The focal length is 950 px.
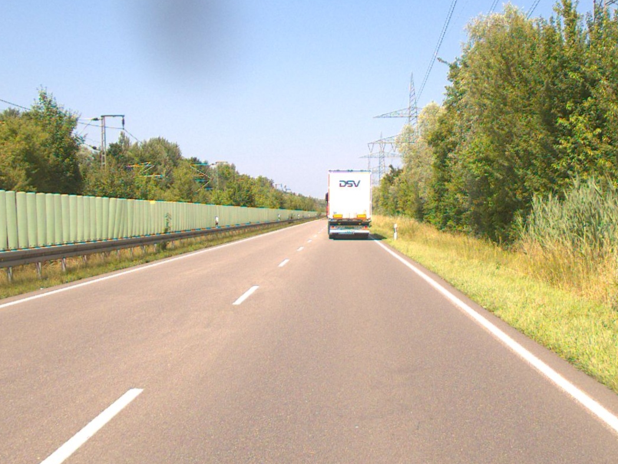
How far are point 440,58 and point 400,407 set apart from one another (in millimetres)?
43895

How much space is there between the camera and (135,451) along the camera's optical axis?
6.25m

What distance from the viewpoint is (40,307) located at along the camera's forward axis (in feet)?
52.4

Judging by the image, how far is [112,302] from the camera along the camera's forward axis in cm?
1654

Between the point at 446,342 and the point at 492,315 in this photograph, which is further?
the point at 492,315

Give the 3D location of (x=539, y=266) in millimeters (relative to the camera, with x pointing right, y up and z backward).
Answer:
(5120, -720, -20903)

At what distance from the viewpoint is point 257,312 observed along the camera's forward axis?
14.6 meters

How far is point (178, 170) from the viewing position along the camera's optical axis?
215 feet

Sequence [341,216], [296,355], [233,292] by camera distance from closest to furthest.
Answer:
[296,355] → [233,292] → [341,216]

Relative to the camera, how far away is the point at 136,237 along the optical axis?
3169 cm

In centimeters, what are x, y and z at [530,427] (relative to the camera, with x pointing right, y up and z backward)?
(158, -133, -673)

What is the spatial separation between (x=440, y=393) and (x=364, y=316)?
19.3ft

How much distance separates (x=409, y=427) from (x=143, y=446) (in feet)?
6.09

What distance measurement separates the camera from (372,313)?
1449 centimetres

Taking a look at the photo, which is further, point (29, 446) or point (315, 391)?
point (315, 391)

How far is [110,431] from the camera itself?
6.71 metres

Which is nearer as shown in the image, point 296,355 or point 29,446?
point 29,446

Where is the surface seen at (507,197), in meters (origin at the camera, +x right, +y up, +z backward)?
(8.26, 1.37, -39.21)

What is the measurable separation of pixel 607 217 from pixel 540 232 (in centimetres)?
316

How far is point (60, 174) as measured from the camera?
33.6m

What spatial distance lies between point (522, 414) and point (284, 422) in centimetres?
181

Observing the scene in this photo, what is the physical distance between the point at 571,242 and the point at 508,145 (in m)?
19.2

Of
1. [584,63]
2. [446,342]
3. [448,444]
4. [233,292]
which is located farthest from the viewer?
[584,63]
